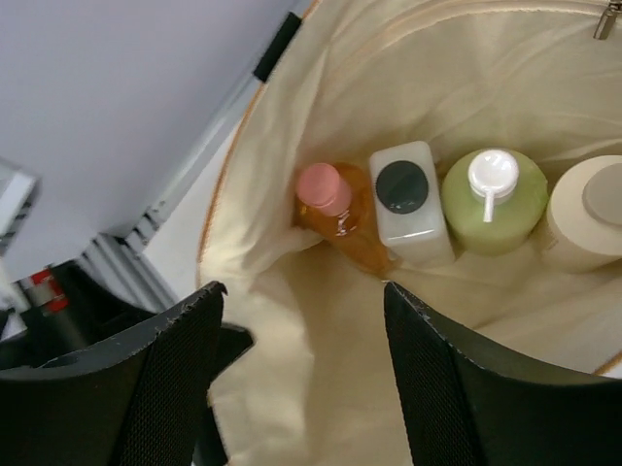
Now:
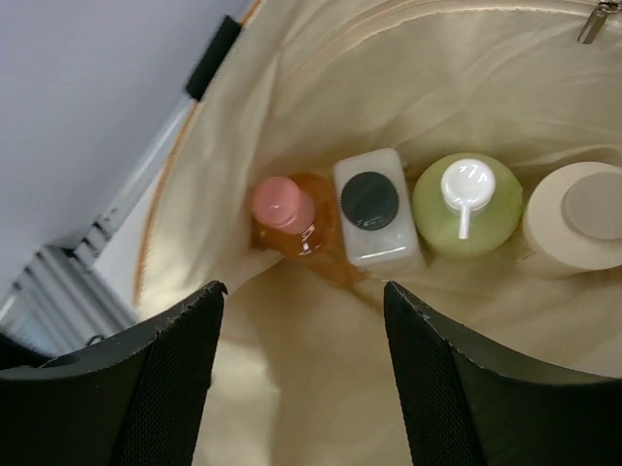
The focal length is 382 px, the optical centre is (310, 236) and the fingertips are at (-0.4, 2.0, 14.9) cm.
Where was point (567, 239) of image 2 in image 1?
[588, 227]
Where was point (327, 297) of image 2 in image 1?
[358, 282]
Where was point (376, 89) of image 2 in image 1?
[411, 87]
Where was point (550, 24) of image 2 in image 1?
[568, 23]
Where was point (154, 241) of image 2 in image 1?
[220, 201]
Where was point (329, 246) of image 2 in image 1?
[363, 231]
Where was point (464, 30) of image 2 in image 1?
[491, 29]
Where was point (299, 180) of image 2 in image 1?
[339, 167]
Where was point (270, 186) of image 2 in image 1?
[313, 171]
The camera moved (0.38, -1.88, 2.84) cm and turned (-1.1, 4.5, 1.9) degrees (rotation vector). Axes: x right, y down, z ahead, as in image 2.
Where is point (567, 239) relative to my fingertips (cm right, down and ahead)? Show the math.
Same point in image 1: (588, 227)
Lens distortion: small
With the camera's turn undone = (588, 227) rotated by (1.1, -4.5, -1.9) degrees = (544, 212)
Parallax in y = 212 - 239 = -27 px
Pixels from centre = 212 - 236 = -24 px
Depth = (focal length * move down - pixels from centre * move ahead) / parallax = (382 * (-1.88) - (-24) * 2.84) / (-27) = (-718.16 - (-68.16)) / (-27) = -650 / (-27) = 24.1 cm
Right of the camera ≈ 16.4 cm
Down from the camera ≈ 0.2 cm
Offset = (right, down, depth) - fingertips = (16.4, 0.2, 24.1) - (-0.4, 2.0, 14.9) = (16.8, -1.8, 9.2) cm
Would closing now pinch that exact spot? no
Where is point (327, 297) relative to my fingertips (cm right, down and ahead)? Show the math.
Same point in image 1: (358, 282)
Lens distortion: small
With the camera's turn undone = (358, 282) rotated by (1.1, -4.5, -1.9) degrees = (329, 273)
Parallax in y = 273 - 297 = -24 px
Pixels from centre = 273 - 236 = 37 px
Depth = (focal length * move down - pixels from centre * move ahead) / parallax = (382 * (-1.88) - 37 * 2.84) / (-24) = (-718.16 - 105.08) / (-24) = -823.24 / (-24) = 34.3 cm
Right of the camera = (x - centre x) * depth / focal length = (327 - 310) * 34.3 / 382 = 1.5 cm
Down from the camera = (y - centre y) * depth / focal length = (297 - 236) * 34.3 / 382 = 5.5 cm
Offset = (right, down, depth) - fingertips = (1.5, 5.5, 34.3) - (-0.4, 2.0, 14.9) = (1.9, 3.5, 19.4) cm
Would closing now pinch that exact spot? no
